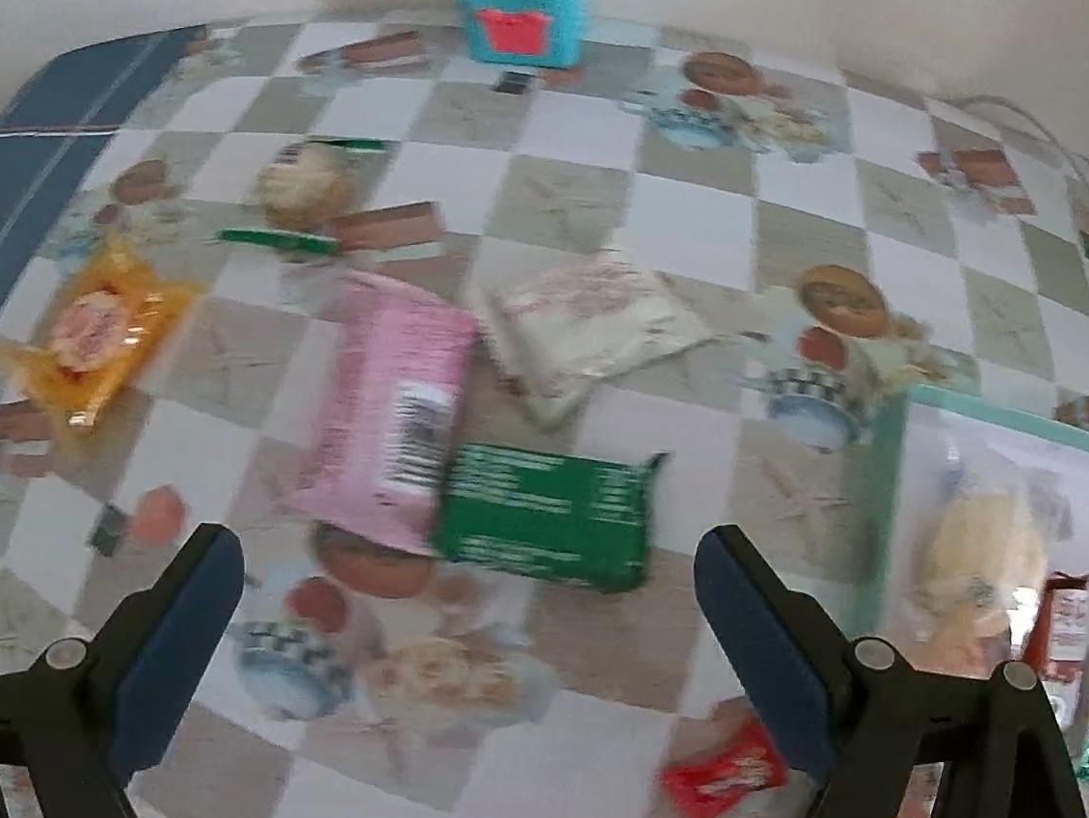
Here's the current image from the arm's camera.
(1) If the image were flipped only top to bottom, which side of the orange packet at pixel <117, 308> would the green packet at pixel <550, 516> be on, right or left?
Solution: right
(2) If the image is turned a quarter turn clockwise, does the orange packet at pixel <117, 308> end up lower or higher than the green packet at pixel <550, 516>?
Solution: higher
